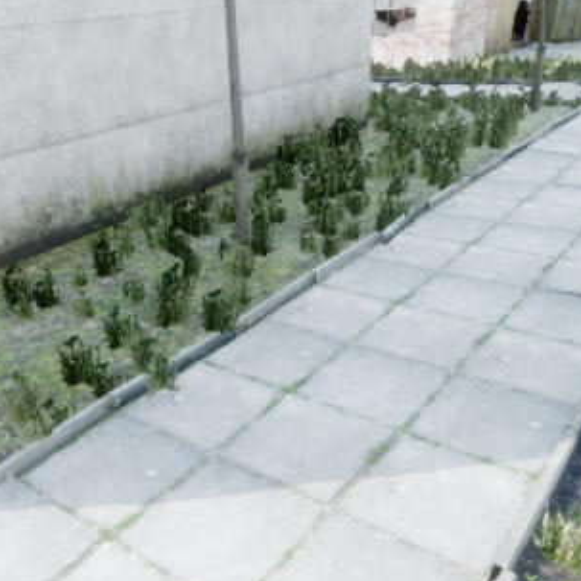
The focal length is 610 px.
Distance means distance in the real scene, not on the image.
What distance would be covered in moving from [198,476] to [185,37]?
7759 millimetres

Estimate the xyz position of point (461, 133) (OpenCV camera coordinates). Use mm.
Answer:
(3372, -2995, 13643)

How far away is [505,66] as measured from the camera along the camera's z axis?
69.4 ft

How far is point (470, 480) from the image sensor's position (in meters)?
4.02

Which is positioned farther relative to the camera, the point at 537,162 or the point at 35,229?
the point at 537,162

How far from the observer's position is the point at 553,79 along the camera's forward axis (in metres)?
19.4

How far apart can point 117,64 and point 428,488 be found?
7397mm

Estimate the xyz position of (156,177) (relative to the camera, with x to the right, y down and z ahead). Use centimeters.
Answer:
(-214, -167, 993)

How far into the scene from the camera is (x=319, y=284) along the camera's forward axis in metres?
7.07

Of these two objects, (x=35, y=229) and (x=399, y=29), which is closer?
(x=35, y=229)

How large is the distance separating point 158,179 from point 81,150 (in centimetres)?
152

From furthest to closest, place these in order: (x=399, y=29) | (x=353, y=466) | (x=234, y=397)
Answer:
(x=399, y=29) > (x=234, y=397) > (x=353, y=466)

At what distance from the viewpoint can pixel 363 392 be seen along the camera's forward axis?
5.03m

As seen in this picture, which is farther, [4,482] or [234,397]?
[234,397]

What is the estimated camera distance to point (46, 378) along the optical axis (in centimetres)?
532

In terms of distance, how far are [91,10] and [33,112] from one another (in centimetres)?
156

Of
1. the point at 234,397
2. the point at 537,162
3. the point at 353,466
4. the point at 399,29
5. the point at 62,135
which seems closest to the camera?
the point at 353,466

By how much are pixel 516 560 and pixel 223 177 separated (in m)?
9.00

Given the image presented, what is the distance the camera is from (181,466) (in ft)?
13.7

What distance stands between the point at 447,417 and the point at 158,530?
235cm

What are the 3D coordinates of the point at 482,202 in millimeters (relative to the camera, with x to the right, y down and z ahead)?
(2741, -1163, 9649)

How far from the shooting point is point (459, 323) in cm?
612

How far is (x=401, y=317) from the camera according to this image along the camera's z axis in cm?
627
